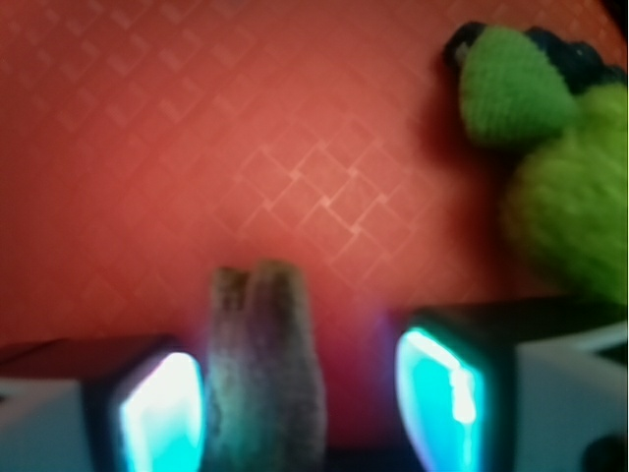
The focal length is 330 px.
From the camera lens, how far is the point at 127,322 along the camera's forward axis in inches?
3.46

